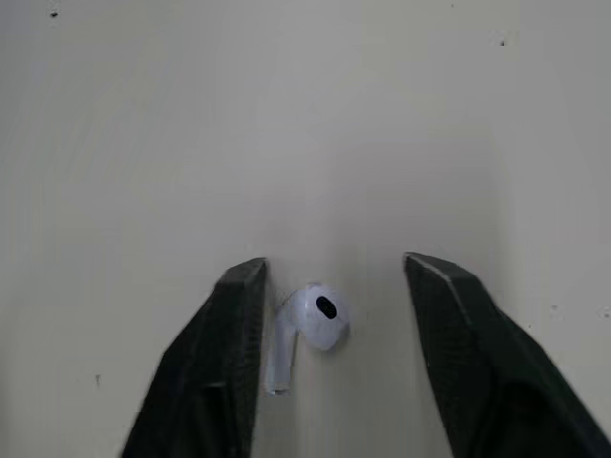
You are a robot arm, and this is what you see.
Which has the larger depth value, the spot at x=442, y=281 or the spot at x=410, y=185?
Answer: The spot at x=410, y=185
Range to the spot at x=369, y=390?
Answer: ~99 mm
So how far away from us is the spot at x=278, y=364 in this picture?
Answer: ~99 mm
